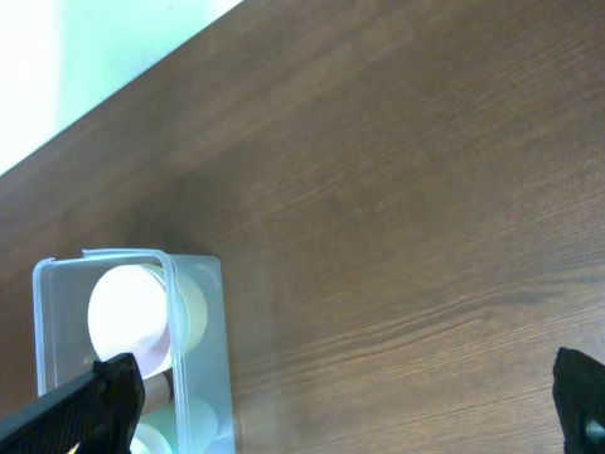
Is it a move to the right to line the TCP up with the container @ (194, 423)? (Y/N)
Answer: N.
Along the gripper's pointing direction, how far is the fingertip plane from the container @ (194, 423)?
Answer: ~21.2 centimetres.
According to the camera on the gripper, do we move up or down to point at the container @ (194, 423)?
Answer: Down.
